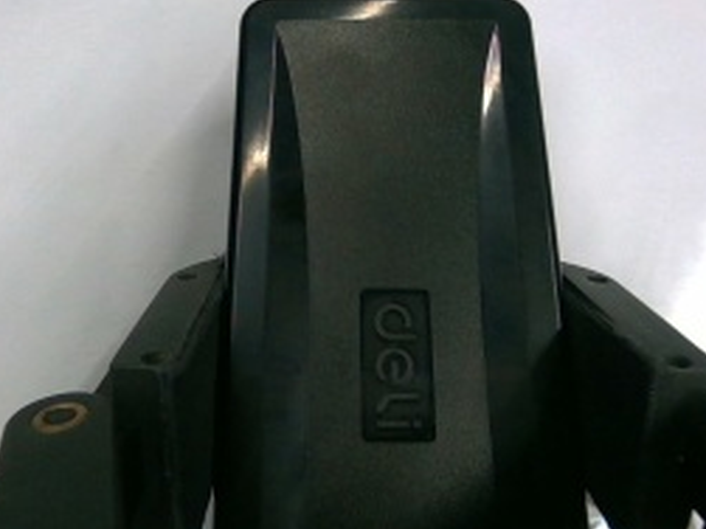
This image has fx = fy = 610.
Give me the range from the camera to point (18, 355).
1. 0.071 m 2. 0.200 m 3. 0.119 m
3. 0.119 m
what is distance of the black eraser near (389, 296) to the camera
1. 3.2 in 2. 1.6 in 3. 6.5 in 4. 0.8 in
1. 3.2 in
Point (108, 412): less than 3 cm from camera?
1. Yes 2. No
2. No
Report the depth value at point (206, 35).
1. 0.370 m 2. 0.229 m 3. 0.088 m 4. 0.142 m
4. 0.142 m
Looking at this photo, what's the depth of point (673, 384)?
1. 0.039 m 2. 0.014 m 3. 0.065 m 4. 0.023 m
3. 0.065 m
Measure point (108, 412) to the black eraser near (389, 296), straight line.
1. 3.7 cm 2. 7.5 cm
1. 3.7 cm
